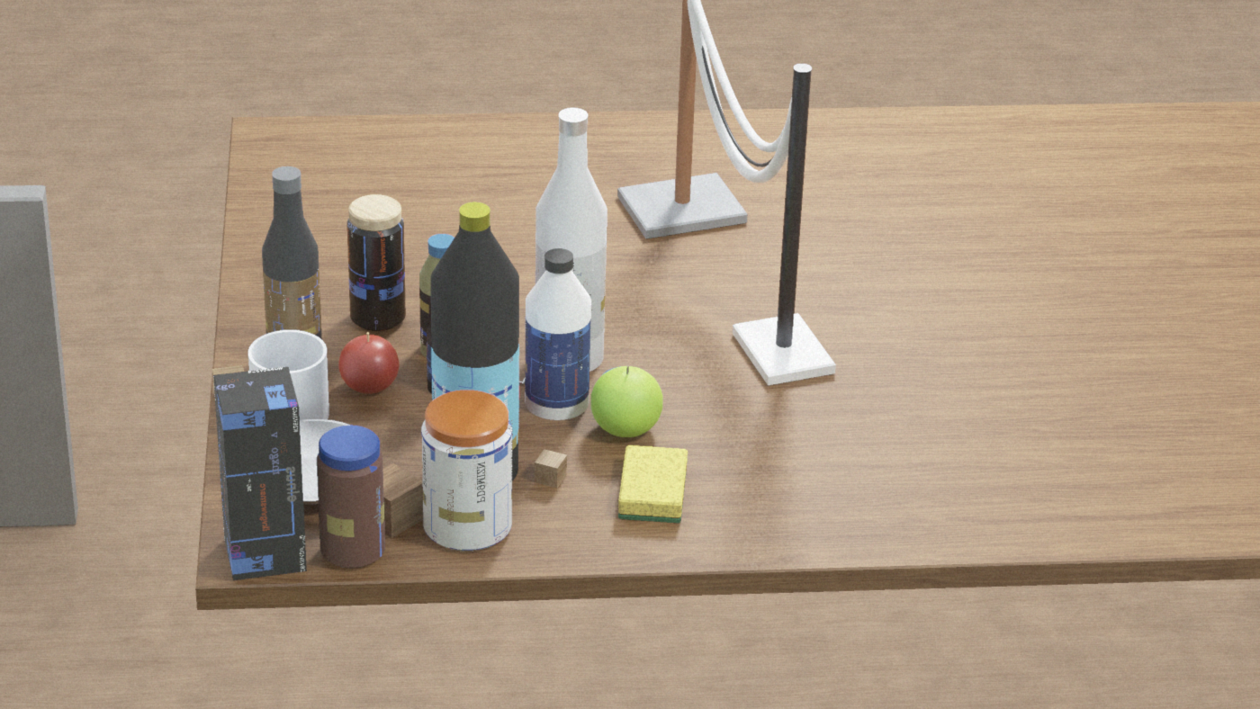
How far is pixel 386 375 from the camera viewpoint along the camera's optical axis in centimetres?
299.2

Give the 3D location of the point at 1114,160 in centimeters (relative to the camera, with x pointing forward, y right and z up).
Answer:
(348.8, 60.2, 24.1)

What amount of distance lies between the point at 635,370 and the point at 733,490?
0.17 metres

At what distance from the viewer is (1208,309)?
126.22 inches

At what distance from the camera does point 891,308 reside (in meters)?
3.19

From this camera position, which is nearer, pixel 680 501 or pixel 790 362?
pixel 680 501

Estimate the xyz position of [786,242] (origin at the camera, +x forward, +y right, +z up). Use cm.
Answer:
(301.5, 16.8, 12.0)

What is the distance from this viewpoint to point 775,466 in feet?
9.60

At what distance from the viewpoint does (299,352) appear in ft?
9.79

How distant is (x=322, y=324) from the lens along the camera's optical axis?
313.0 centimetres

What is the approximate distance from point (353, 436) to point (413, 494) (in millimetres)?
117

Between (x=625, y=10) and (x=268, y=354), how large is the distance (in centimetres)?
291.3

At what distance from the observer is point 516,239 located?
3293mm

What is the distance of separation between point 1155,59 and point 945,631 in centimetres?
192.6

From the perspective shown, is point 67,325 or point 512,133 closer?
point 512,133

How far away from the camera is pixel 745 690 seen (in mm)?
3997

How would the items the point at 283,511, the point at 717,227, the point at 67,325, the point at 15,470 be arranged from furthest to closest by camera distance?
1. the point at 67,325
2. the point at 15,470
3. the point at 717,227
4. the point at 283,511
